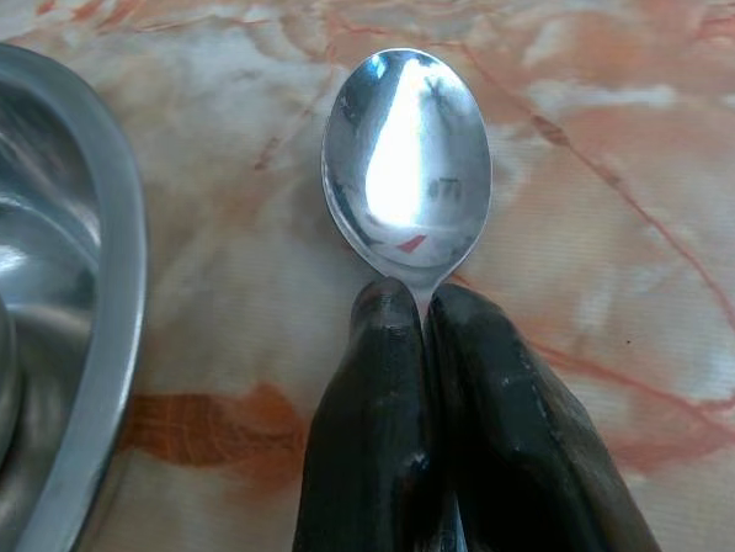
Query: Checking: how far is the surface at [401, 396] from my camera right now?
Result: approximately 6.4 centimetres
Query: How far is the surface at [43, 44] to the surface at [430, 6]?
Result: approximately 14.4 centimetres
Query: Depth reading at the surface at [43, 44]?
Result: approximately 18.4 centimetres
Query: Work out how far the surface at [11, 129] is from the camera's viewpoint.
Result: approximately 10.9 centimetres
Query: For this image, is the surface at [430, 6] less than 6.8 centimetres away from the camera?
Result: no
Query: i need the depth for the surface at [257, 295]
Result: approximately 11.3 centimetres
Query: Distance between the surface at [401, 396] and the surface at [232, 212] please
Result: approximately 8.0 centimetres
